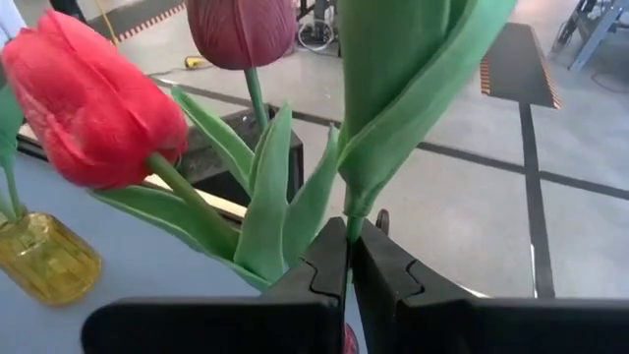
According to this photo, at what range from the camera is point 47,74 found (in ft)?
0.236

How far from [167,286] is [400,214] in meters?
1.242

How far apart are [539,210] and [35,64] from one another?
1.820 meters

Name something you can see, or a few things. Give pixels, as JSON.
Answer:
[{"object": "dark red tulip", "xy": [241, 29]}]

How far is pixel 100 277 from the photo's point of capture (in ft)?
1.158

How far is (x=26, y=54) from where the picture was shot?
73 millimetres

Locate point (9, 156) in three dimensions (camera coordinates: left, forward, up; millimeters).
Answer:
(234, 237, 16)

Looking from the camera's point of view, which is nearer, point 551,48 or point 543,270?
point 543,270

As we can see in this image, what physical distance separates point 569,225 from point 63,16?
1.844 metres

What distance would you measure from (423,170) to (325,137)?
581 millimetres

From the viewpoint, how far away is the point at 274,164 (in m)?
0.118

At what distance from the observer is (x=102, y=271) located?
1.174 feet

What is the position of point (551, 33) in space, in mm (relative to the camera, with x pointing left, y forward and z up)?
(-2162, 2913, 1341)

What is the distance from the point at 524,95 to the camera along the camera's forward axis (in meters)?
2.189

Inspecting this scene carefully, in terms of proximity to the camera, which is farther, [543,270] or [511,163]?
[511,163]

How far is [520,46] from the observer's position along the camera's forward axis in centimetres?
271.6

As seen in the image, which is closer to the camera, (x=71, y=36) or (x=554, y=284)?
(x=71, y=36)

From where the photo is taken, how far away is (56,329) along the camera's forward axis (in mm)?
314
